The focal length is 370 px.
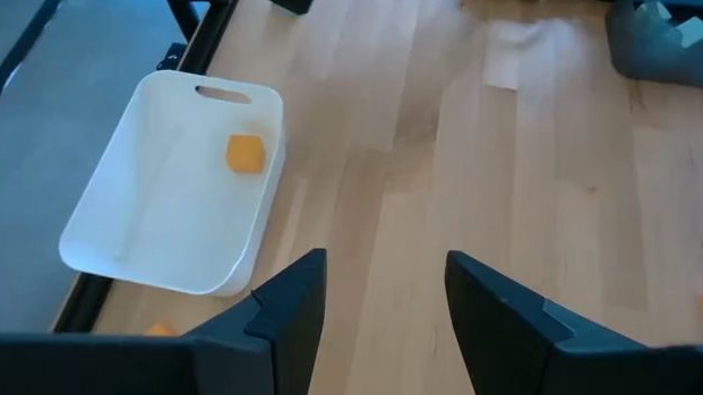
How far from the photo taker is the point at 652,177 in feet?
1.382

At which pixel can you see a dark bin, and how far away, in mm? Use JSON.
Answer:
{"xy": [657, 42], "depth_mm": 442}

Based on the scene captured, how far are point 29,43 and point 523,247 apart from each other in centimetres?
213.1

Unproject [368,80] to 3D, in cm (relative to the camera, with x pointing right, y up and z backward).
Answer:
(2.1, 14.8, -46.6)

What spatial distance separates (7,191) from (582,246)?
5.798ft

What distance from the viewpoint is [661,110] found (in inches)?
18.09

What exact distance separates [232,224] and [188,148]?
4.26 inches

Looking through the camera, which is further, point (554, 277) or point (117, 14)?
point (117, 14)

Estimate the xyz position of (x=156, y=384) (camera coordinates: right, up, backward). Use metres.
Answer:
(-0.019, -0.019, -0.036)

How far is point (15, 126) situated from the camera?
1.438 metres

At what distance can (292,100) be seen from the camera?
45.2cm

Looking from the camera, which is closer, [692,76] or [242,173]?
[242,173]

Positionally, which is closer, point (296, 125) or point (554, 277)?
point (554, 277)

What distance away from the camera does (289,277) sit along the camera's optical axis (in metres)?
0.083

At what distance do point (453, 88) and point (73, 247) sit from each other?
432 millimetres

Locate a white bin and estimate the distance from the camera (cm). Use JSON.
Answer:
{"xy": [126, 238], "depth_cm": 36.6}

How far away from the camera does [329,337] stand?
0.345 meters

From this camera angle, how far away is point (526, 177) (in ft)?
1.368

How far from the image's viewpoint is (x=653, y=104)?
18.20 inches
